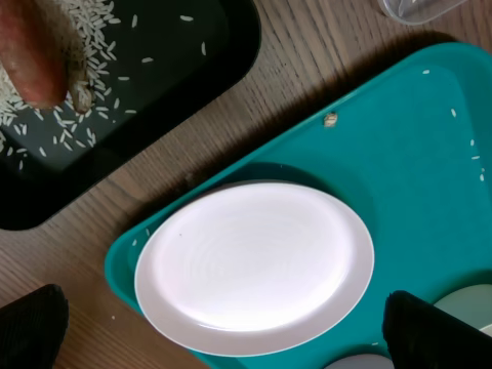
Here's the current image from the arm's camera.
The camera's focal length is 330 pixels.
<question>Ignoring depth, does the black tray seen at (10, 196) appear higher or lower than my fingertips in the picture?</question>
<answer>higher</answer>
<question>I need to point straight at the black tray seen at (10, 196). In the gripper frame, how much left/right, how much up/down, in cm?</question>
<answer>left 13.4 and down 2.5</answer>
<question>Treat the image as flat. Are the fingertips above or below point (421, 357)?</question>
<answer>above</answer>
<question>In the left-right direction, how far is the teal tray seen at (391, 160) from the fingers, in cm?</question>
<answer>right 12.0</answer>
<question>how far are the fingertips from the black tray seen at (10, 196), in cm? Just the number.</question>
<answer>17.6</answer>
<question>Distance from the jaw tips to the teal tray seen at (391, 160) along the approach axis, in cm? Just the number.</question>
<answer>15.3</answer>
